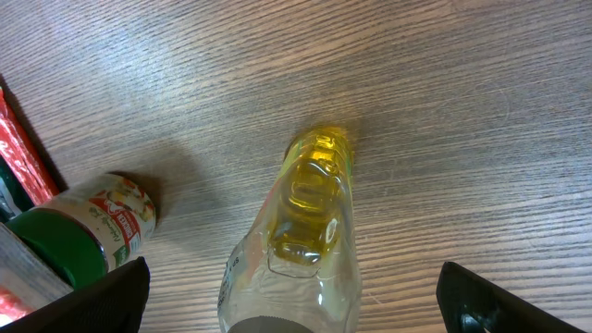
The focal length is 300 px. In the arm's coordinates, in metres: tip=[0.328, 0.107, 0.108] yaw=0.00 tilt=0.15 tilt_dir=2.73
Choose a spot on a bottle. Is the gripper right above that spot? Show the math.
Bottle: at (290, 288)
Spot straight below the gripper: (292, 276)
Error right in the image ≈ 0.001 m
Error up in the image ≈ 0.005 m (measured parallel to the ground, though from here the point appears below the landing spot)
Image right, in the arm's axes = (cos(yaw), sin(yaw)) = (cos(0.00), sin(0.00)) = (1.000, 0.000)
Image up, in the arm's axes = (-sin(yaw), cos(yaw)) = (0.000, 1.000)
Move = error right * image right + error up * image up = 0.001 * (1.000, 0.000) + 0.005 * (0.000, 1.000) = (0.001, 0.005) m
New position = tip + move = (0.328, 0.107) + (0.001, 0.005) = (0.329, 0.112) m
Length of the move = sqrt(0.001^2 + 0.005^2) = 0.005 m
Lined up (within 0.02 m)? 0.005 < 0.02, so yes
